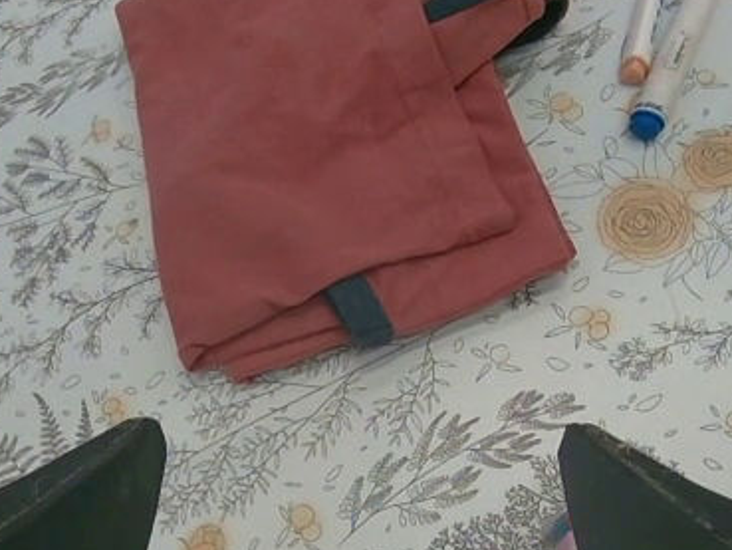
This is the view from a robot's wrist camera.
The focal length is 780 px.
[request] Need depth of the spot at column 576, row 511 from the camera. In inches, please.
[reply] The camera is 5.4 in from the spot at column 576, row 511.
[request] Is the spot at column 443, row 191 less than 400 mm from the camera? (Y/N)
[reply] Y
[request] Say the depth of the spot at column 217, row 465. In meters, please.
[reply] 0.334 m from the camera.
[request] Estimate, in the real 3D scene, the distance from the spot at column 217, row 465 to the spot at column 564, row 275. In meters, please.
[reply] About 0.171 m, straight-line.
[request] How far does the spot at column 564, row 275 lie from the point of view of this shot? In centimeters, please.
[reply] Roughly 33.3 cm.
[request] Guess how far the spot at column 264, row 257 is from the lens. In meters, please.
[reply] Estimated at 0.335 m.
